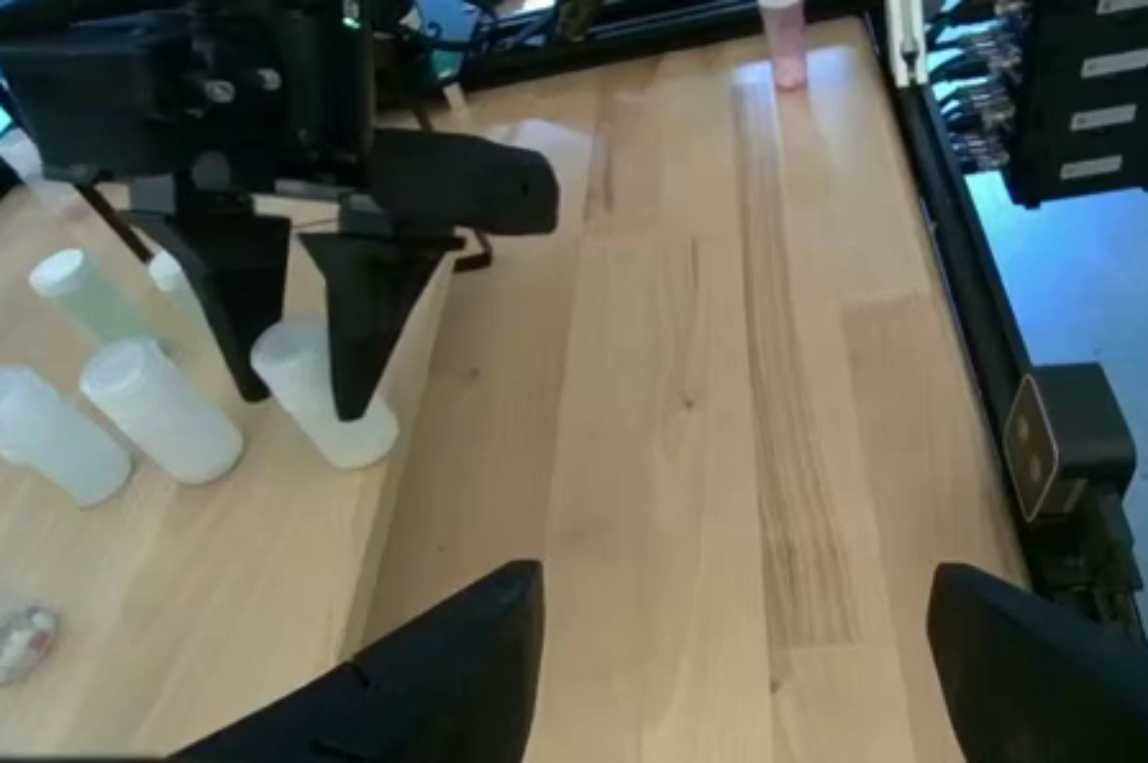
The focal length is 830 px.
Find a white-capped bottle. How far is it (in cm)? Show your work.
Position in the image: (149, 398)
Edge pixels: (134, 440), (190, 384)
Apparent size = √((190 - 134)² + (440 - 384)²) = 79 px
Real size ≈ 3.1 cm
Depth = focal length · real size / apparent size = 830 · 3.1 / 79 = 32.6 cm
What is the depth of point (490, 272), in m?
0.491
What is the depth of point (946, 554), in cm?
32.2
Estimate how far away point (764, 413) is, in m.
0.382
